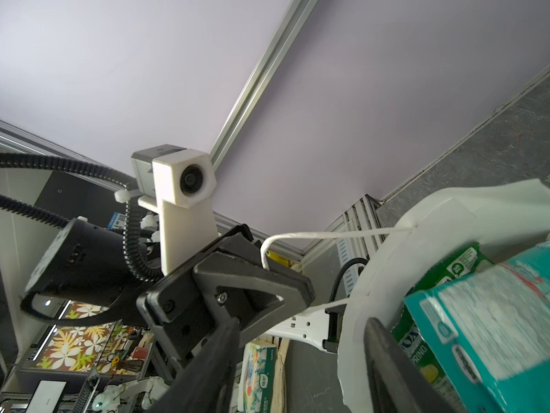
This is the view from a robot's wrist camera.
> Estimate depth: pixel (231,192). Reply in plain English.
About 23.7 inches.
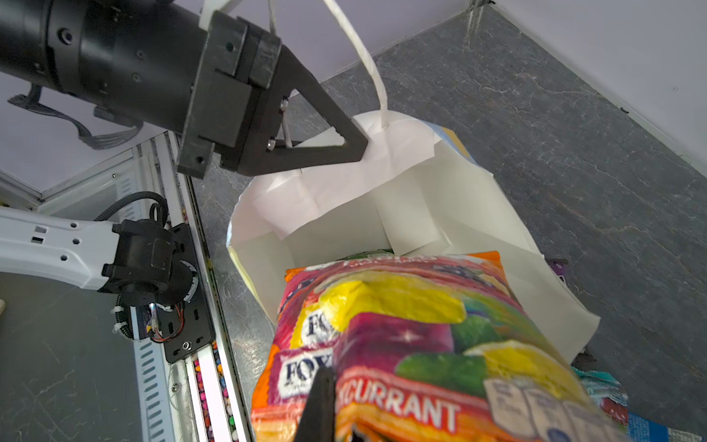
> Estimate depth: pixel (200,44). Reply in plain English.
About 5.1 inches.
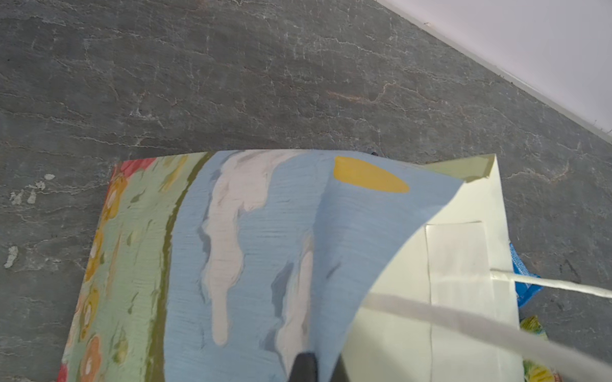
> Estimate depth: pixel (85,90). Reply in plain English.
About 13.4 inches.
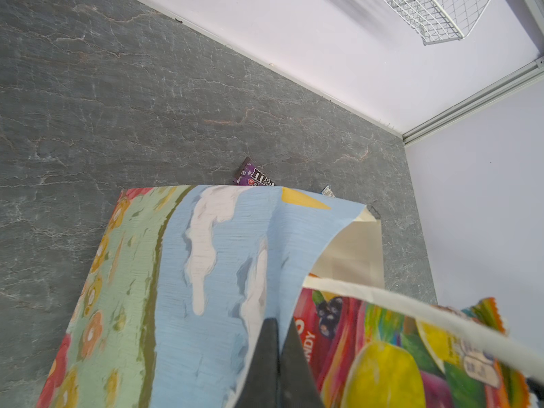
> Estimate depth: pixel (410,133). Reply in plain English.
About 32.7 inches.
